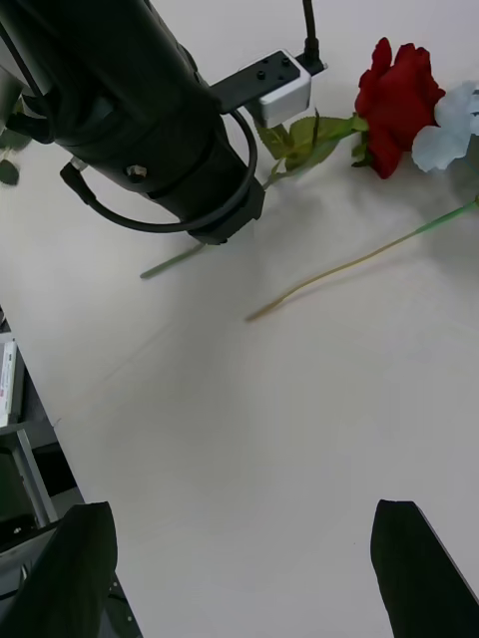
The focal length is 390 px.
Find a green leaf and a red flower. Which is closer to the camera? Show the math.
Green leaf: pixel (278, 143), depth ≈ 33.5 cm
Red flower: pixel (394, 105), depth ≈ 28.6 cm
Compare the depths: 28.6 < 33.5
Closer to the camera: red flower
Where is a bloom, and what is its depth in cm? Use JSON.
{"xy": [456, 116], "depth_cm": 25.8}
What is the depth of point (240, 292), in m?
0.365
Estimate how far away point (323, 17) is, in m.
0.401
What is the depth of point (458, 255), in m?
0.306
